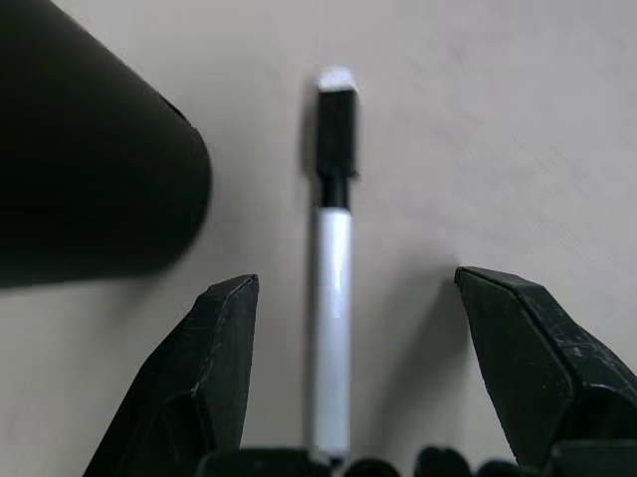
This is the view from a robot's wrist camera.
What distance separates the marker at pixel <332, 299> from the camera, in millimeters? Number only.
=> 110
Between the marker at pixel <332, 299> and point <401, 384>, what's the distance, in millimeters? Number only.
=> 30
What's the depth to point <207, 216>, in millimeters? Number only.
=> 127
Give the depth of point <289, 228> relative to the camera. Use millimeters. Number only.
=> 119
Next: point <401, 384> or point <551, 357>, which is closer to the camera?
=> point <551, 357>
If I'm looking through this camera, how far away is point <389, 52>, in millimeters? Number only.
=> 119
